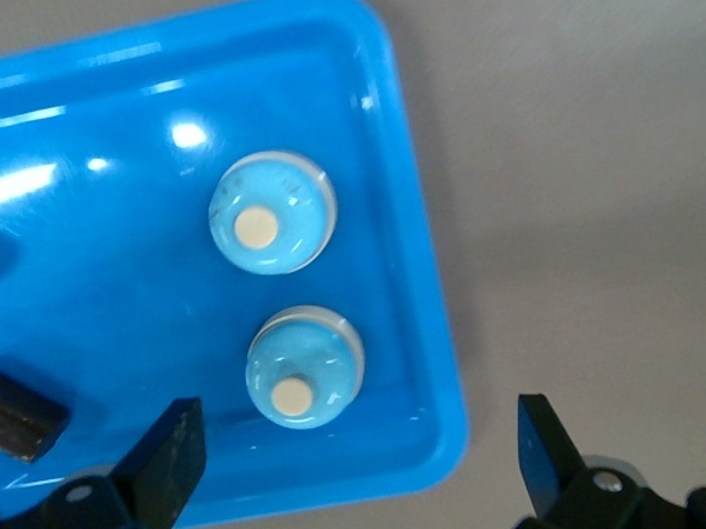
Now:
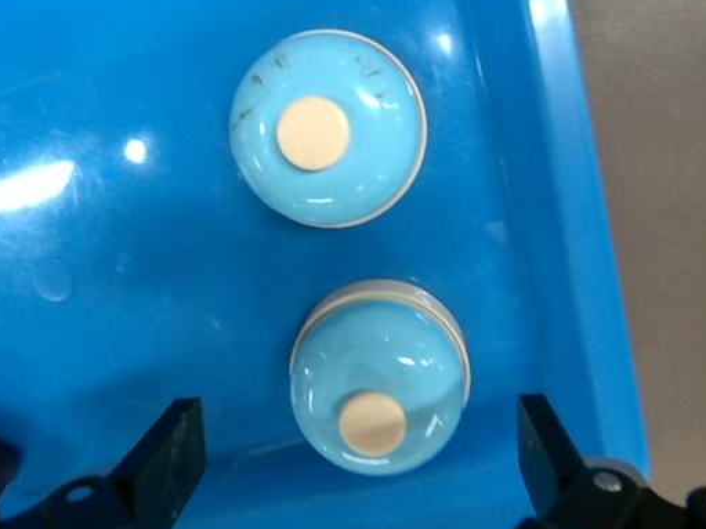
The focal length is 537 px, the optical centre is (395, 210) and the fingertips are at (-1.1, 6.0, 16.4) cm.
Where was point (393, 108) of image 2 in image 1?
[306, 205]
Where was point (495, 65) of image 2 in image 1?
[373, 169]
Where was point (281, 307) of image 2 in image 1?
[243, 321]
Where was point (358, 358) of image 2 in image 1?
[287, 356]
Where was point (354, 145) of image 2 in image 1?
[282, 232]
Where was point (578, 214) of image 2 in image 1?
[416, 268]
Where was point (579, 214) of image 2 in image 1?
[417, 268]
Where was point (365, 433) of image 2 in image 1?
[290, 401]
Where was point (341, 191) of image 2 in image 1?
[276, 257]
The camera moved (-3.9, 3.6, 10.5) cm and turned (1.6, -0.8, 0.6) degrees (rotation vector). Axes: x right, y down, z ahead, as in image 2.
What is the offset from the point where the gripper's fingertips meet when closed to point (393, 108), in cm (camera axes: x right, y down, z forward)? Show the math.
Same point in image 1: (306, 205)
Lens distortion: small
Corrected for the turn = (306, 205) rotated by (-1.6, 0.8, -0.6) degrees = (314, 221)
Disparity in y = 221 - 108 = 113 px
Pixels from centre = 221 - 210 = 11 px
Depth = (focal length * move down - pixels from centre * move ahead) / disparity = (537 * 3.6 - 11 * 10.5) / 113 = (1933.2 - 115.5) / 113 = 1817.7 / 113 = 16.1 cm
Right of the camera = (x - centre x) * depth / focal length = (393 - 395) * 16.1 / 537 = -0.1 cm
Down from the camera = (y - centre y) * depth / focal length = (108 - 210) * 16.1 / 537 = -3.1 cm
Offset = (right, down, depth) - fingertips = (-0.1, -3.1, 16.1) - (-1.1, 6.0, 16.4) = (1.0, -9.1, -0.3) cm
Between the fingers? no
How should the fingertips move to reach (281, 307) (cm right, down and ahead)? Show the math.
Same point in image 1: (243, 321)
Lens distortion: small
Corrected for the turn = (243, 321) rotated by (-1.6, 0.8, -0.6) degrees = (251, 338)
Disparity in y = 338 - 307 = 31 px
Pixels from centre = 338 - 210 = 128 px
Depth = (focal length * move down - pixels from centre * move ahead) / disparity = (537 * 3.6 - 128 * 10.5) / 31 = (1933.2 - 1344) / 31 = 589.2 / 31 = 19.0 cm
Right of the camera = (x - centre x) * depth / focal length = (281 - 395) * 19.0 / 537 = -4.0 cm
Down from the camera = (y - centre y) * depth / focal length = (307 - 210) * 19.0 / 537 = 3.4 cm
Offset = (right, down, depth) - fingertips = (-4.0, 3.4, 19.0) - (-1.1, 6.0, 16.4) = (-2.9, -2.6, 2.6) cm
Between the fingers? no
